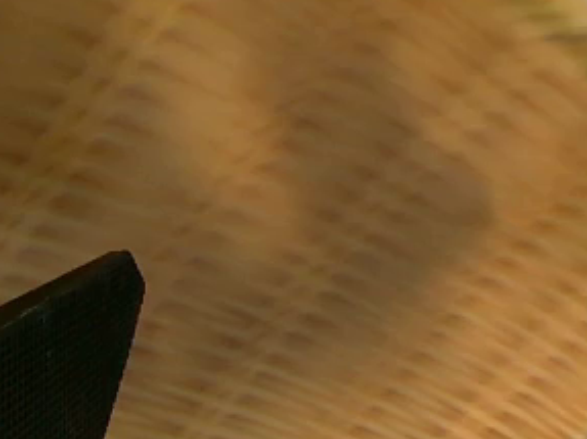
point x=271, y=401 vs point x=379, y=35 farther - point x=271, y=401
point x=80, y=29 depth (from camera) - 147 millimetres
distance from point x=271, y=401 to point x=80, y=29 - 107 millimetres
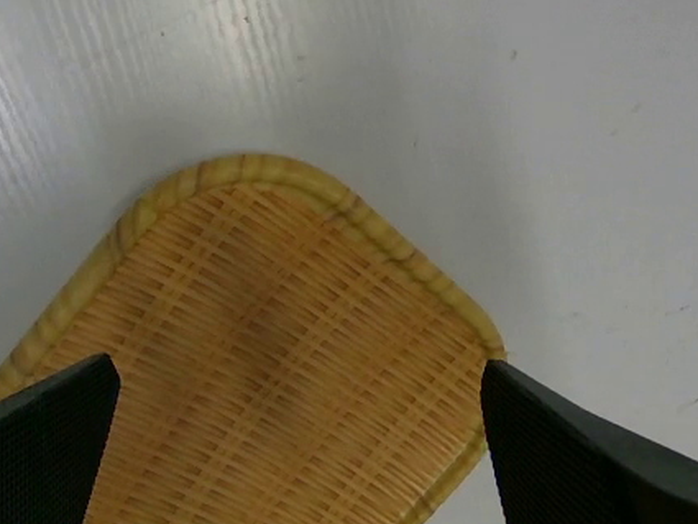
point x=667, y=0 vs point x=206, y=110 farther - point x=667, y=0
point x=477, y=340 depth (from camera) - 291 millimetres
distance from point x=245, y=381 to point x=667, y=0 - 249 millimetres
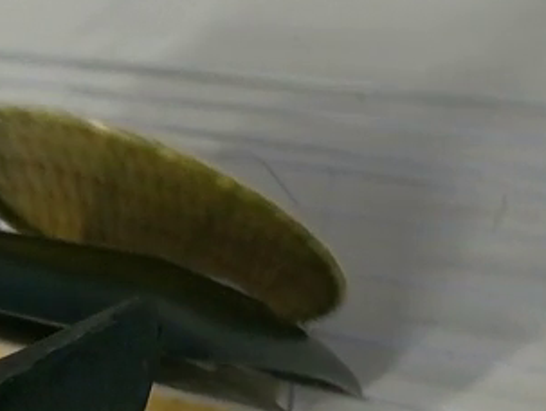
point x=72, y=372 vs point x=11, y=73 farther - point x=11, y=73
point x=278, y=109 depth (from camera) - 410 millimetres
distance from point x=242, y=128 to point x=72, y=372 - 307 millimetres
